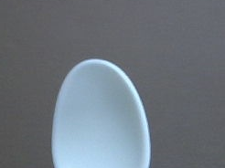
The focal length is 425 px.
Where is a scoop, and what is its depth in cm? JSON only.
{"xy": [101, 140], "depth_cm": 15.8}
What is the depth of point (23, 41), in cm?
27.2
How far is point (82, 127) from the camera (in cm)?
16.1
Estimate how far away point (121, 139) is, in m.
0.157
